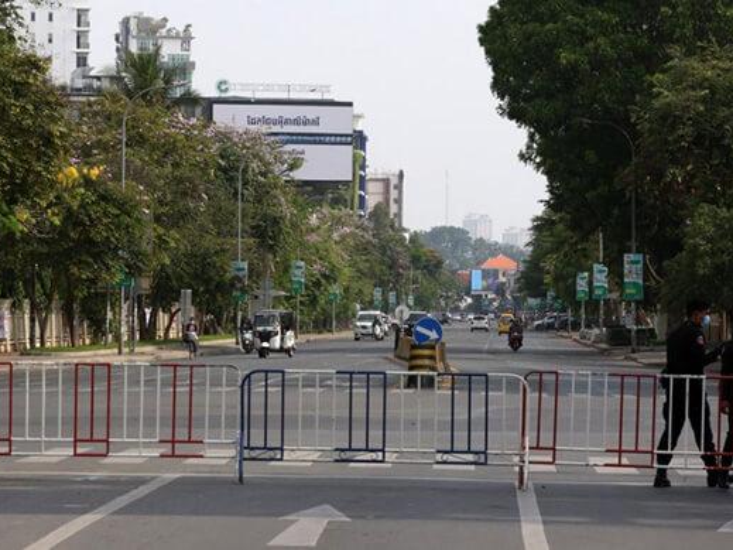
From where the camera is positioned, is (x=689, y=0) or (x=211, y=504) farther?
(x=689, y=0)

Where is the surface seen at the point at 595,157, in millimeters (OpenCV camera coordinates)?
(8217, -4212, 62856)

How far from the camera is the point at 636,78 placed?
202ft

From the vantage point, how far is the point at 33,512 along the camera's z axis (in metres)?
13.7

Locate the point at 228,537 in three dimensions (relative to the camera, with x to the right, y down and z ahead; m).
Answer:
(-0.98, 1.87, 12.35)

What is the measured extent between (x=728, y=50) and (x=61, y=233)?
24.0m

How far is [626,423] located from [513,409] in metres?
2.88

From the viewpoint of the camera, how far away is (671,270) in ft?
208

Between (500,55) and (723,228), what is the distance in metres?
12.0

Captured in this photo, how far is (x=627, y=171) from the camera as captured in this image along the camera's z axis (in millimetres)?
59405

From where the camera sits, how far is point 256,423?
24.2 m

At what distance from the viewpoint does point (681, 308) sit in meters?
63.6

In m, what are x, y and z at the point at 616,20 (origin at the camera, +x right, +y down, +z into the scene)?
(8.75, -8.90, 61.28)

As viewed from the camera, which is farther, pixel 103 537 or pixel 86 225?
pixel 86 225

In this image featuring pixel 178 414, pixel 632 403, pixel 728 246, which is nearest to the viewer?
pixel 178 414

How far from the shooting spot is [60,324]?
255 ft

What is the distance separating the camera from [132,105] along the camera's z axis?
75737 mm

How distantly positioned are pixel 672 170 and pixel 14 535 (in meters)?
48.2

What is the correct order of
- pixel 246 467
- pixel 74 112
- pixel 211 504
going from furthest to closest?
pixel 74 112 > pixel 246 467 > pixel 211 504

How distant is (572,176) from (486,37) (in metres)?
6.35

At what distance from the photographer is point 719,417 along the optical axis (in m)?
17.2

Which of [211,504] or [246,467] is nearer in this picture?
[211,504]

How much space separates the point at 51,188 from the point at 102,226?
10595 millimetres
